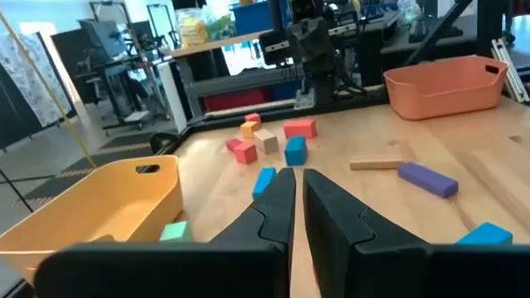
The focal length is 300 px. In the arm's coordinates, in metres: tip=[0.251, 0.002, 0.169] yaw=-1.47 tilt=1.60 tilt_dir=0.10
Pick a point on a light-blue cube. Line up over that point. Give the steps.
Light-blue cube: pixel (488, 236)
Where the gripper would land: below the image
Offset right in the image ≈ 0.161 m
Offset up in the image ≈ 0.141 m
Image right, in the arm's axes = (cos(yaw), sin(yaw)) = (cos(-1.47), sin(-1.47)) = (0.101, -0.995)
Image up, in the arm's axes = (-sin(yaw), cos(yaw)) = (0.995, 0.101)
Move = offset right × image right + offset up × image up = 0.161 × (0.101, -0.995) + 0.141 × (0.995, 0.101) = (0.157, -0.146) m
New position = tip + move = (0.251, 0.002) + (0.157, -0.146) = (0.408, -0.144) m
Distance to move = √(0.157² + (-0.146)²) = 0.214 m
Lined up before moving (within 0.02 m)? 0.214 ≥ 0.02, so no
